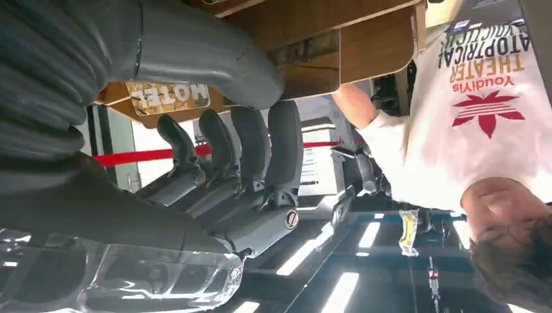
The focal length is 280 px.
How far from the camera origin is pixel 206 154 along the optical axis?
1436 mm

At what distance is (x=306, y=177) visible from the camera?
9.801 metres

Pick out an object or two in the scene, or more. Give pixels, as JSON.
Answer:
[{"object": "person", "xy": [482, 104]}, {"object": "slotted wooden box", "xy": [339, 39]}]
